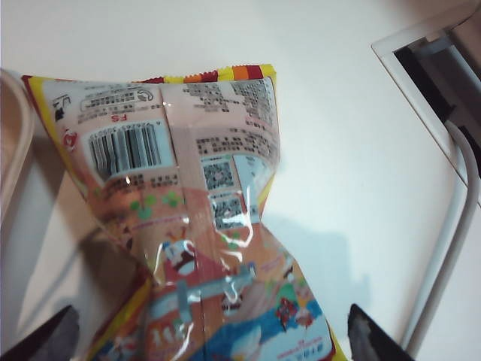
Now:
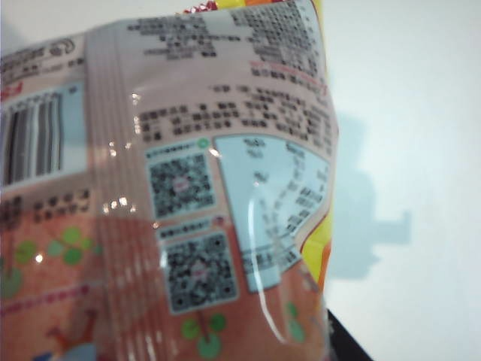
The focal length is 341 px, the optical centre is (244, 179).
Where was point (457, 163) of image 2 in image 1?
hidden
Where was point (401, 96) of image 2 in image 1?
hidden
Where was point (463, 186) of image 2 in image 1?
hidden
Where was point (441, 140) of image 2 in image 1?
hidden
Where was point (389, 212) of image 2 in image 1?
hidden
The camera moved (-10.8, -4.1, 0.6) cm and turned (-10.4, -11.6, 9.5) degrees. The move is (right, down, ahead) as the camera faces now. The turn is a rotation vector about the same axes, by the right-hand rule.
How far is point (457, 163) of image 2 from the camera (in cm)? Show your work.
Same point in image 1: hidden, so can't triangulate
Depth: about 22.1 cm
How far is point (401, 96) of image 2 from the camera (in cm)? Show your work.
Same point in image 1: hidden, so can't triangulate
Depth: about 22.8 cm
